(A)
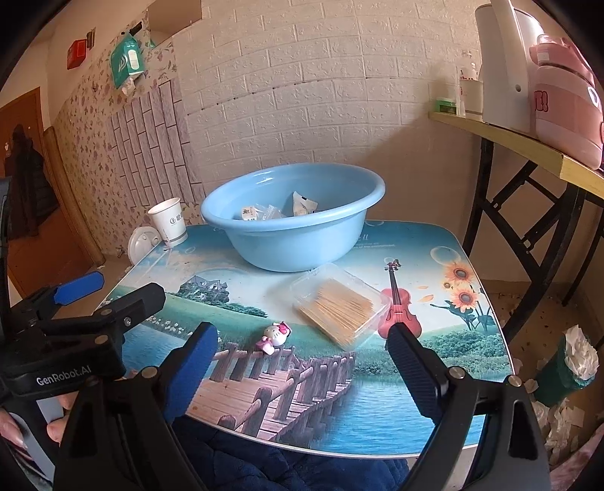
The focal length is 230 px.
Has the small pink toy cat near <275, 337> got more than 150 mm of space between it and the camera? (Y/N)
Y
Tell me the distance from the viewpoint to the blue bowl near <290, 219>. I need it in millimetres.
211
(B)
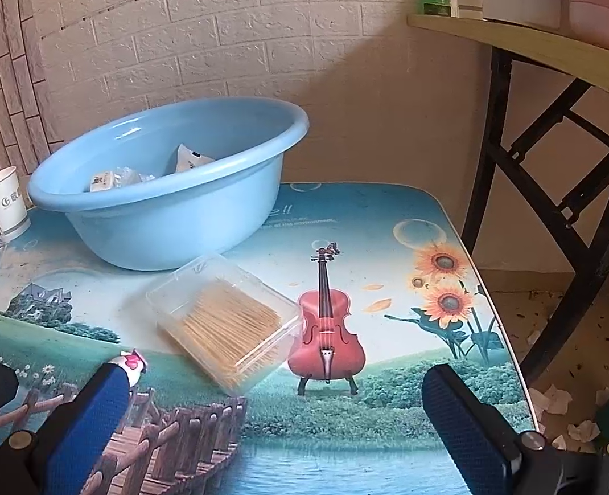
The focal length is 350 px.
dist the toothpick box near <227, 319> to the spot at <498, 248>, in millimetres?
916
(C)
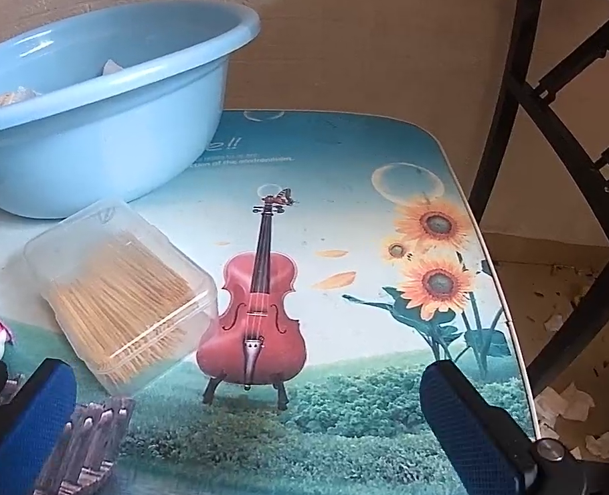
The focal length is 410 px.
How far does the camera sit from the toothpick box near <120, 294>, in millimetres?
174
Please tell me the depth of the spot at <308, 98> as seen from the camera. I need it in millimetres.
729
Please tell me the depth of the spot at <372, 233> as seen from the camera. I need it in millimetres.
226
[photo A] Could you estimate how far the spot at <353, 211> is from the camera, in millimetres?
222
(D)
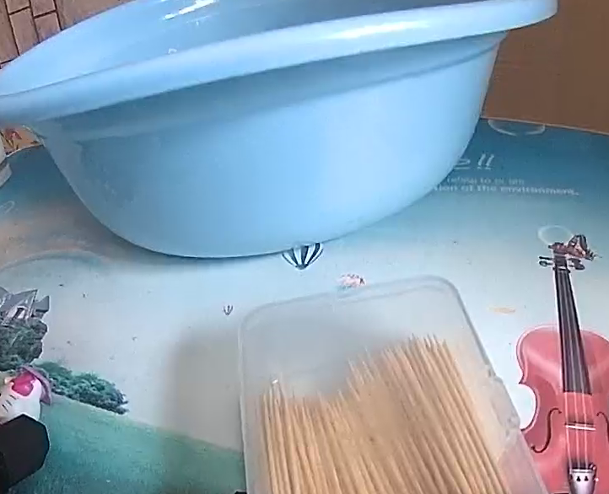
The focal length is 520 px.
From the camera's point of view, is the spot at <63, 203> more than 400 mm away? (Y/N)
N
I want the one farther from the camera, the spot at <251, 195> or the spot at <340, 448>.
spot at <251, 195>
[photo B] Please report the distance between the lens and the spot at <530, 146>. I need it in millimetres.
494
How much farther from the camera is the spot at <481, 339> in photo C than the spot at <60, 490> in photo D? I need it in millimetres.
39
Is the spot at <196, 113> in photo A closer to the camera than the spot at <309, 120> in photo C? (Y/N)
N
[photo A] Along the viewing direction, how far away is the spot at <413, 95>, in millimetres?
508
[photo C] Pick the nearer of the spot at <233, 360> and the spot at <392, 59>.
spot at <233, 360>
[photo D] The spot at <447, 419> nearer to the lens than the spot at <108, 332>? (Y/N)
Y
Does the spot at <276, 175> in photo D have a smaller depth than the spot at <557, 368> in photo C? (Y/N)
Y
